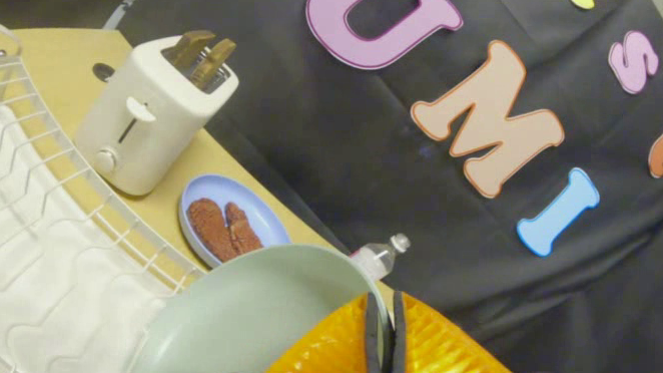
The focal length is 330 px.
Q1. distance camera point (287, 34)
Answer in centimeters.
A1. Its depth is about 64.8 cm.

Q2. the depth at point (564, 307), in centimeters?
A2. That's 83.6 cm.

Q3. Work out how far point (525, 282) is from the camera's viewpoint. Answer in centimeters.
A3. Around 80.2 cm.

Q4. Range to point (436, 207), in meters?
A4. About 0.765 m from the camera.

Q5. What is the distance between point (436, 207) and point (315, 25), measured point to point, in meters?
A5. Somewhere around 0.562 m.

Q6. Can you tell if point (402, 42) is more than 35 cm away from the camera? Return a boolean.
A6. true

